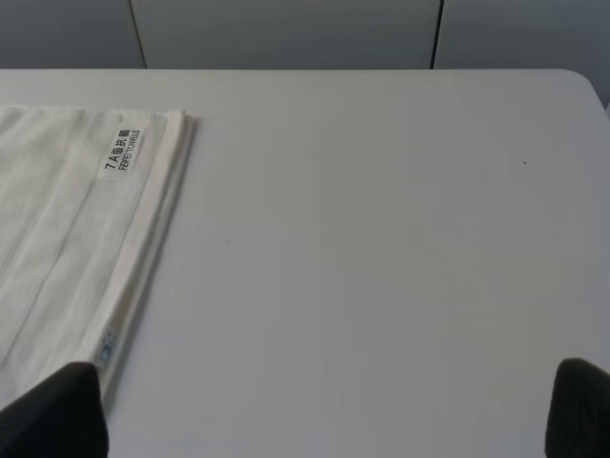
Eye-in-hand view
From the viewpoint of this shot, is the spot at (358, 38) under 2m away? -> Yes.
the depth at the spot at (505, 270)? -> About 0.447m.
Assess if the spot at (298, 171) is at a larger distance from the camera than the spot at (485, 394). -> Yes.
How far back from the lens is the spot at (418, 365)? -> About 0.395m.
